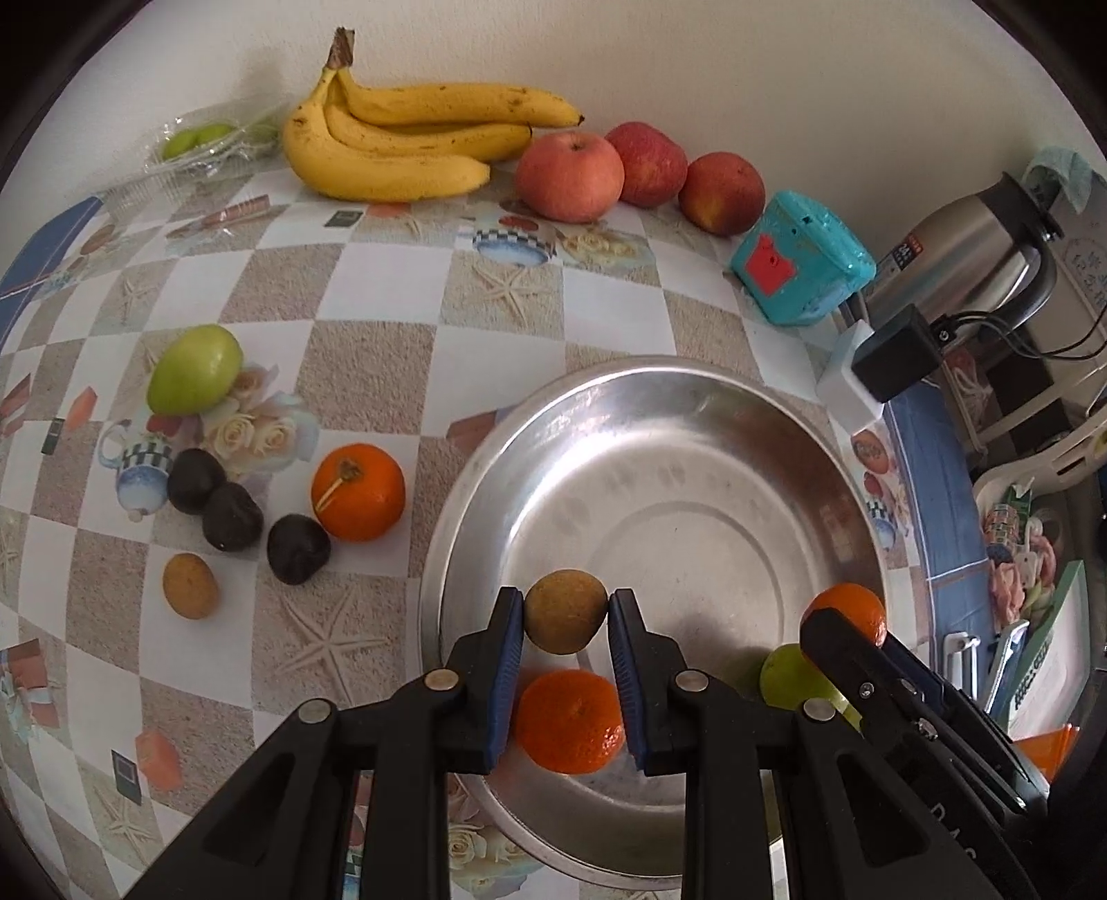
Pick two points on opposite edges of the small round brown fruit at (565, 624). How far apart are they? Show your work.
Real size ≈ 2.5 cm
Endpoints: (565, 569), (565, 654)
Apparent size = 654 − 569 = 85 px
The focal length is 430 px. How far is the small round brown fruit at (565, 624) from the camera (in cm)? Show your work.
Depth = focal length × real size / apparent size = 430 × 2.5 / 85 = 12.6 cm
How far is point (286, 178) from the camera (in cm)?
21.9
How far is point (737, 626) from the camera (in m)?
0.187
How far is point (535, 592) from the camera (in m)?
0.119
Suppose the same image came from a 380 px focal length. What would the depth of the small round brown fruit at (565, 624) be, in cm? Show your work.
Depth = focal length × real size / apparent size = 380 × 2.5 / 85 = 11.2 cm
